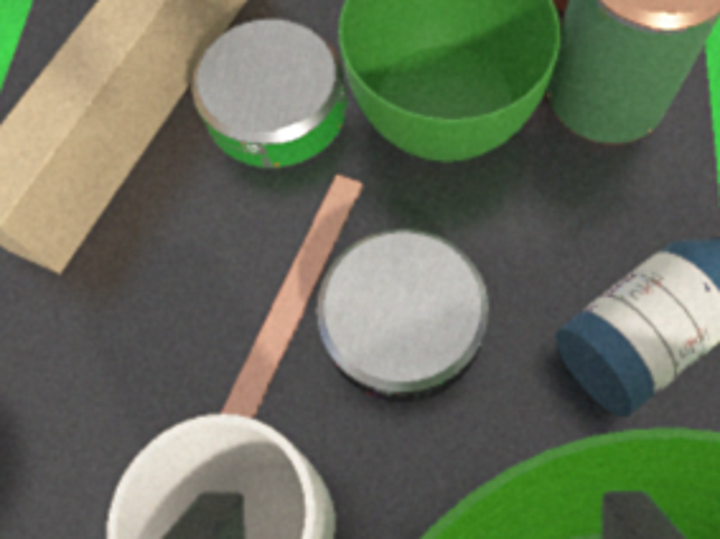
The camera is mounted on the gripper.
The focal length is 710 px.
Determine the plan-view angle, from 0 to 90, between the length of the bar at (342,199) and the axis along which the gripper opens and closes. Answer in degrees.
69
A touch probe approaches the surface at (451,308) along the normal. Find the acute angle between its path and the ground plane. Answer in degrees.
90
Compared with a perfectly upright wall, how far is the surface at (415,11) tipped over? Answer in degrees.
17
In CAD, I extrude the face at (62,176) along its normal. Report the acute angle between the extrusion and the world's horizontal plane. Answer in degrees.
0
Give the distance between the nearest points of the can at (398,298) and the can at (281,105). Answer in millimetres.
72
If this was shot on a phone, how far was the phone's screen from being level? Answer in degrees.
22
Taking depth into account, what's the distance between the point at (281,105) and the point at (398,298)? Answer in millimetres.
131
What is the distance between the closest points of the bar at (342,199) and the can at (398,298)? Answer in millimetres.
11
